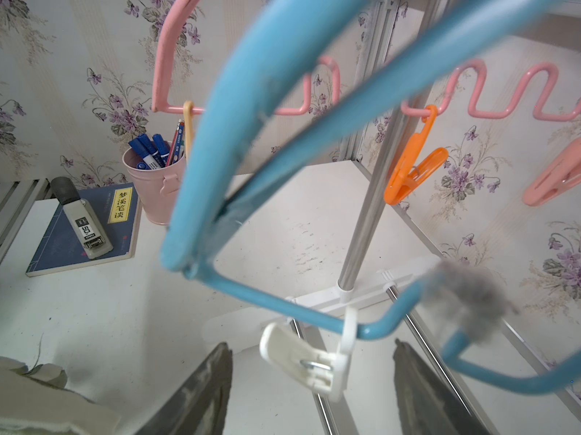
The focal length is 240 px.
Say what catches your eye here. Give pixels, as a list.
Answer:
- clip (304, 362)

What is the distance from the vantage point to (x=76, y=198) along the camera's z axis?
1.401ft

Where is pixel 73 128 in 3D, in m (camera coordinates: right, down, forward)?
(-0.427, -0.165, 0.517)

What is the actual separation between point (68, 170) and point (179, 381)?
1.667ft

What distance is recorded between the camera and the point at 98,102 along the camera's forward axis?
0.50 meters

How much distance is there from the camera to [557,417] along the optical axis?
0.962 feet

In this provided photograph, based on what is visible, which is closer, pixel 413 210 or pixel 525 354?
pixel 525 354

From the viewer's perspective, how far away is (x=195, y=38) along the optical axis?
48.5 cm

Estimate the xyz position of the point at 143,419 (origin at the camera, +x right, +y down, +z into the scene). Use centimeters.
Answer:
(-15.8, 20.6, 28.0)

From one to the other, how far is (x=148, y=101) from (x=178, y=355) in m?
0.46

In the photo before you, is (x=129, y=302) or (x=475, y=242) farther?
(x=475, y=242)

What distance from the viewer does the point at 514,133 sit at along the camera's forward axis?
362 mm

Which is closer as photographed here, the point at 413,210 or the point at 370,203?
the point at 370,203

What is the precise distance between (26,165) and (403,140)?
0.70 m

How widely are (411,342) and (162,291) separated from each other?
381 mm

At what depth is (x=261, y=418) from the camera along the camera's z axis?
0.930 ft

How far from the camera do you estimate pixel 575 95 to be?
29.3 cm

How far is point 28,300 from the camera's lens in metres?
0.37
